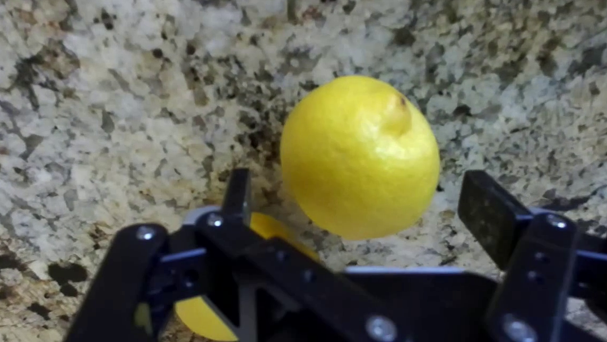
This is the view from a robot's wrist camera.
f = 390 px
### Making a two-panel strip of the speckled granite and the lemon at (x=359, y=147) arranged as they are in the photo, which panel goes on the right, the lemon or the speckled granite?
the lemon

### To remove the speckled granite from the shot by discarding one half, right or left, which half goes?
left

